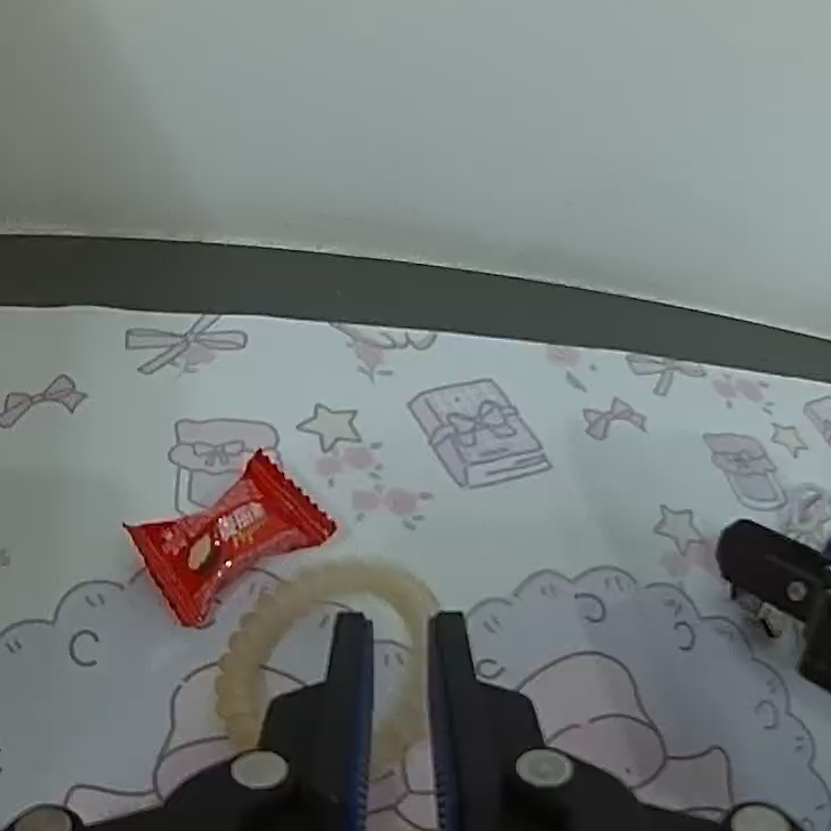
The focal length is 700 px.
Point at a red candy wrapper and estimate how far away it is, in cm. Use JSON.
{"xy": [265, 513], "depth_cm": 16.8}
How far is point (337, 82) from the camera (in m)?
0.222
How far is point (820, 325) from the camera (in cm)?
33.8
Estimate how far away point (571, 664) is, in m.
0.175
